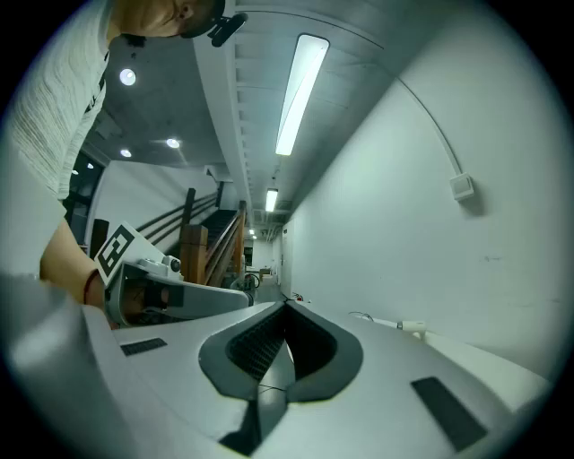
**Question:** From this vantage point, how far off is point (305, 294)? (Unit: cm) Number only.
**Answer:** 193.4

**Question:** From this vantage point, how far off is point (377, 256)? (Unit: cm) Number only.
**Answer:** 74.6

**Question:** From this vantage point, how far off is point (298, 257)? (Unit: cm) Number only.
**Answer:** 252.2

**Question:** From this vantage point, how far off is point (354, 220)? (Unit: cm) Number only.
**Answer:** 101.0

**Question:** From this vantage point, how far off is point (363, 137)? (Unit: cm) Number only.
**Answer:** 87.2

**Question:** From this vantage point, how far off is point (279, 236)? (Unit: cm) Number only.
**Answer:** 433.5

